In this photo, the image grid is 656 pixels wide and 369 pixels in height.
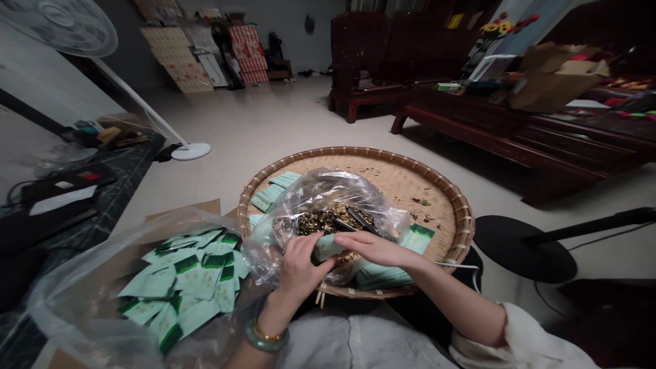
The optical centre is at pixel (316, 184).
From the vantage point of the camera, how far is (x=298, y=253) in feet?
0.91

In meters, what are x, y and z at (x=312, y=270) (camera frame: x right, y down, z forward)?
(-0.007, 0.190, 0.266)

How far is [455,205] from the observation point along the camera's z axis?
0.48 m

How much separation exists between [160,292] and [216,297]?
14.1cm

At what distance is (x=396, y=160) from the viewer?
2.171 feet

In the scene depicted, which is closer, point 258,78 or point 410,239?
point 410,239

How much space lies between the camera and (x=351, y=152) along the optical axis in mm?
730

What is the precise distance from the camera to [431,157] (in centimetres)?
137.4

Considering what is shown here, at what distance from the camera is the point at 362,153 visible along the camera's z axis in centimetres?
71.3

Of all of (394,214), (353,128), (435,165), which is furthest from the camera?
(353,128)

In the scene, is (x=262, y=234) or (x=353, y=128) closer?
(x=262, y=234)

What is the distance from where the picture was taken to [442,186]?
53.8 centimetres

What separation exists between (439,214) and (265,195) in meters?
0.56

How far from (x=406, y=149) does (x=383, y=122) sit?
68.4 cm

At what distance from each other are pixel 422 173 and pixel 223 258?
74.2 cm

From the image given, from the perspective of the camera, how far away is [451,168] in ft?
4.21

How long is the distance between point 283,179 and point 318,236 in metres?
0.41

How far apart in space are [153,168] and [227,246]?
1599mm

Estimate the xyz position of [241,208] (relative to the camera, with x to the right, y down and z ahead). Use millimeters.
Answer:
(-234, 100, 496)

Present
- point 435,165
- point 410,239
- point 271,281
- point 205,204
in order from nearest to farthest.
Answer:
point 271,281 < point 410,239 < point 205,204 < point 435,165

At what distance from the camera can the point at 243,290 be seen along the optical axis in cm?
41.0

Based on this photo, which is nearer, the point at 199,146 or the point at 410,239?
the point at 410,239

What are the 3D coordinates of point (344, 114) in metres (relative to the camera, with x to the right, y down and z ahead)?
(0.353, -1.147, 1.991)
